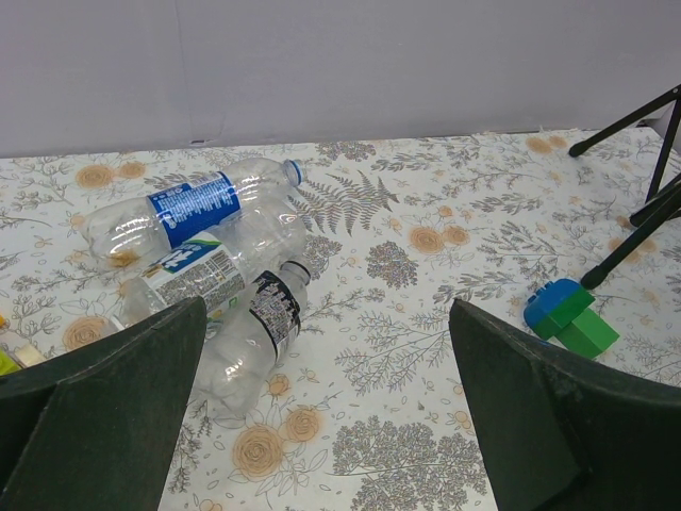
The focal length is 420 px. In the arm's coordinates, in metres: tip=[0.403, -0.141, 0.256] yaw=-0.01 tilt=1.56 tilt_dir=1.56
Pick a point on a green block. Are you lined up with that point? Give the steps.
Green block: pixel (587, 335)
Spot straight below the gripper: (285, 464)
Offset right in the picture ≈ 0.281 m
Offset up in the picture ≈ 0.117 m
Picture right, in the arm's axes = (cos(yaw), sin(yaw)) = (cos(-0.01), sin(-0.01)) = (1.000, -0.010)
Picture up, in the arm's axes = (-sin(yaw), cos(yaw)) = (0.010, 1.000)
Move = offset right * picture right + offset up * picture up = 0.281 * (1.000, -0.010) + 0.117 * (0.010, 1.000) = (0.282, 0.114) m
Target = tip + move = (0.403, -0.141) + (0.282, 0.114) = (0.685, -0.027) m
Distance to move = sqrt(0.282^2 + 0.114^2) = 0.304 m
Lined up (within 0.02 m)? 0.304 >= 0.02, so no
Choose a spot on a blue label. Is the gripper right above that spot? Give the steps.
Blue label: pixel (197, 204)
Spot straight below the gripper: (285, 464)
Offset right in the picture ≈ -0.105 m
Offset up in the picture ≈ 0.211 m
Picture right, in the arm's axes = (cos(yaw), sin(yaw)) = (cos(-0.01), sin(-0.01)) = (1.000, -0.010)
Picture up, in the arm's axes = (-sin(yaw), cos(yaw)) = (0.010, 1.000)
Move = offset right * picture right + offset up * picture up = -0.105 * (1.000, -0.010) + 0.211 * (0.010, 1.000) = (-0.103, 0.212) m
Target = tip + move = (0.403, -0.141) + (-0.103, 0.212) = (0.300, 0.071) m
Distance to move = sqrt((-0.103)^2 + 0.212^2) = 0.236 m
Lined up (within 0.02 m)? 0.236 >= 0.02, so no
